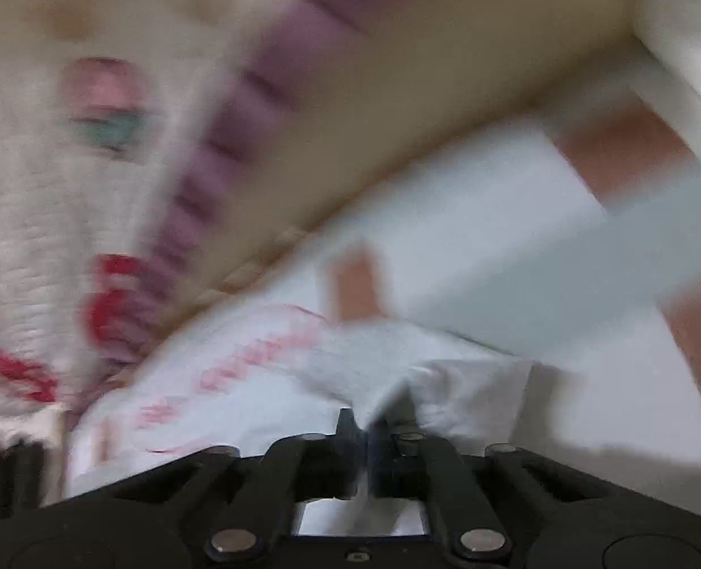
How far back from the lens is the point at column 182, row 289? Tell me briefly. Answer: That's 14.9 inches.
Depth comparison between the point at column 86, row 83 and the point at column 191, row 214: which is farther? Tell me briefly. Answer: The point at column 191, row 214 is farther.
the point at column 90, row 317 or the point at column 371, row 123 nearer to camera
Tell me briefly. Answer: The point at column 371, row 123, I think.
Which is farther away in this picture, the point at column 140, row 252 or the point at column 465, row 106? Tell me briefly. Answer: The point at column 140, row 252 is more distant.
